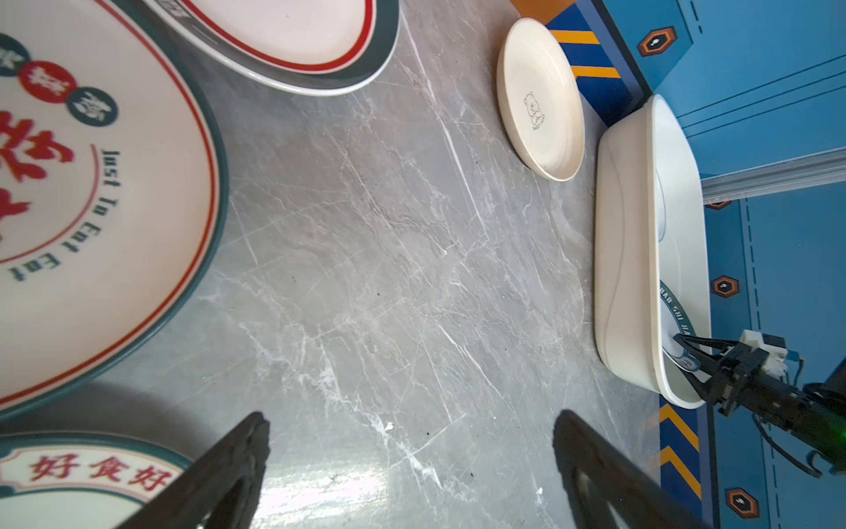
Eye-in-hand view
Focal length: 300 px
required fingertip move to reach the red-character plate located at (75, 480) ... 14.9 cm left; 5.3 cm down; 1.7 cm forward
